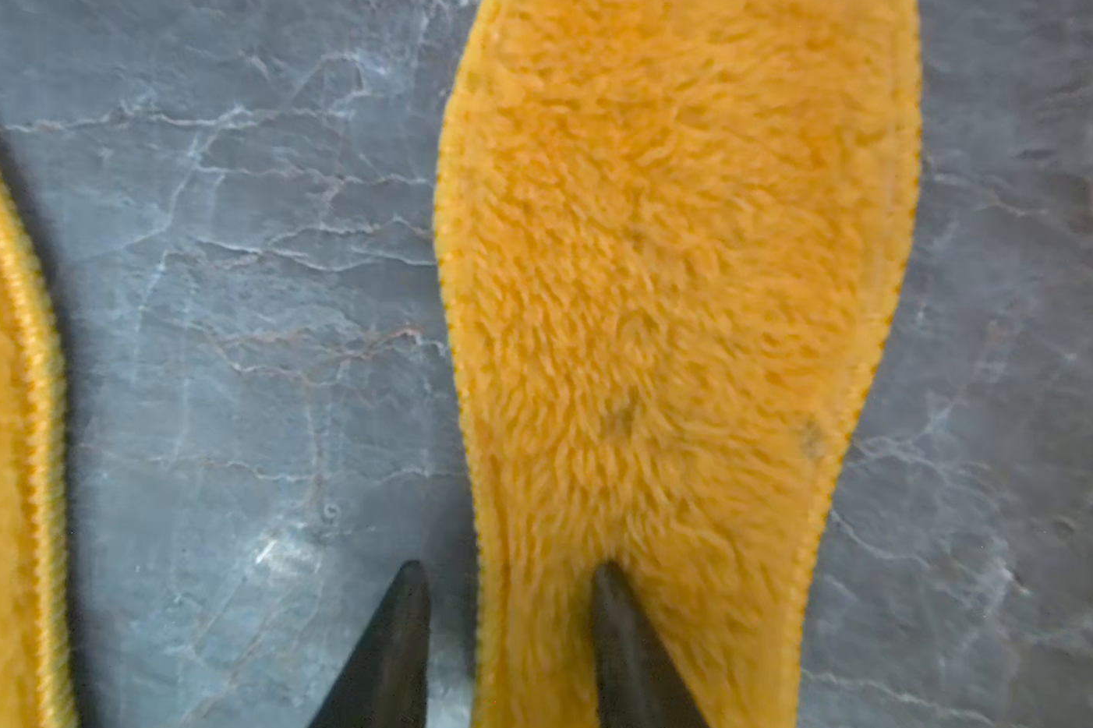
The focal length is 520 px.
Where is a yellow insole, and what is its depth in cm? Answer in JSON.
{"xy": [680, 149], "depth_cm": 8.5}
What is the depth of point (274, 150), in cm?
8.8
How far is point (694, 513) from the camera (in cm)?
8.3
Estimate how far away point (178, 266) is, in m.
0.09
